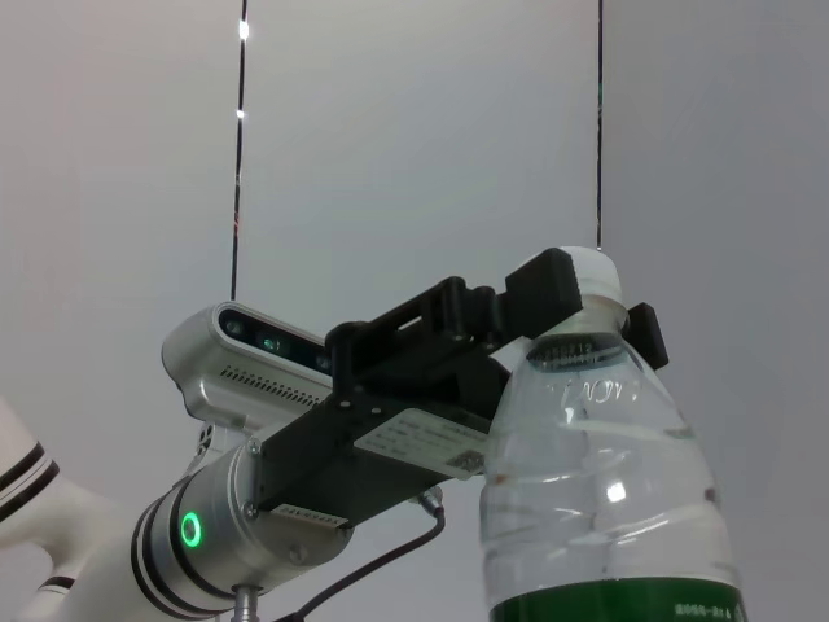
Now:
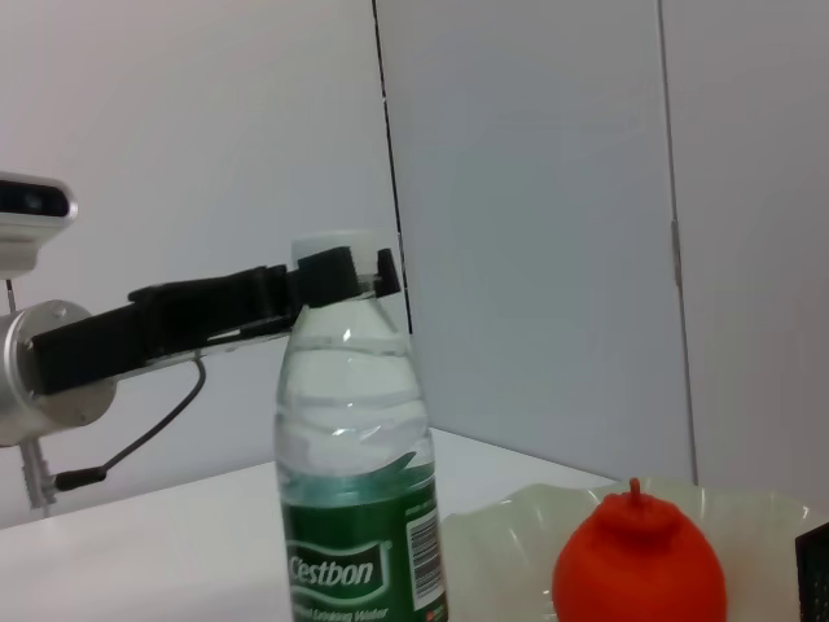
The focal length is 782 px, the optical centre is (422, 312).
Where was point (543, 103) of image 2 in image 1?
[783, 331]
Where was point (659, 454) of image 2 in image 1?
out of view
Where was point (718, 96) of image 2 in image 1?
out of view
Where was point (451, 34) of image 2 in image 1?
[682, 245]
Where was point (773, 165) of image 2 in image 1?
out of view
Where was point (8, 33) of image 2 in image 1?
[271, 214]
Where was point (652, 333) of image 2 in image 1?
out of view
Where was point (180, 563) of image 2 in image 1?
out of view
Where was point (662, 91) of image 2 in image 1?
out of view
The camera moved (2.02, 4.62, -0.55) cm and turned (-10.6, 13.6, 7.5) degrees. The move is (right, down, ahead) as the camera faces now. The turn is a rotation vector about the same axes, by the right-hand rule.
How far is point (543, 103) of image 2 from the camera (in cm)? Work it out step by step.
In image 1: (783, 331)
Lens distortion: small
Corrected for the turn = (783, 331) rotated by (10.6, -13.6, -7.5) degrees = (571, 156)
Disparity in y = 156 − 103 = 53 px
Pixels from centre = 156 − 312 = -156 px
Depth = (focal length × move down − pixels from centre × move ahead) / disparity = (782 × 4.62 − (-156) × (-0.55)) / 53 = (3612.84 − 85.8) / 53 = 3527.04 / 53 = 66.5 cm
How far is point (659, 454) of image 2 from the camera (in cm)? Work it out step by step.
In image 1: out of view, so can't triangulate
Estimated depth ≈ 61.8 cm
